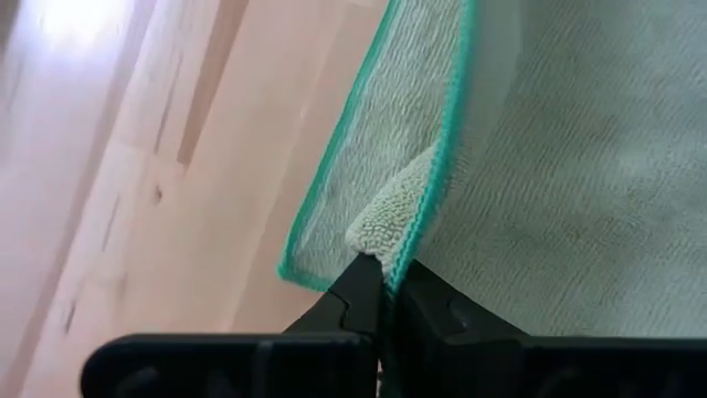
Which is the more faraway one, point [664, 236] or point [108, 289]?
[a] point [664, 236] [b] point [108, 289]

[b] point [108, 289]

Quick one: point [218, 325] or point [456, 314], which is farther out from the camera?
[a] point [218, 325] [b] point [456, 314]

[a] point [218, 325]

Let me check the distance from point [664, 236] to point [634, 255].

0.5 inches

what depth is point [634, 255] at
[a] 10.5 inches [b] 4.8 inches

[b] 4.8 inches

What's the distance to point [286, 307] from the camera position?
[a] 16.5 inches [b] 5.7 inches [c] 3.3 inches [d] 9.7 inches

[b] 5.7 inches

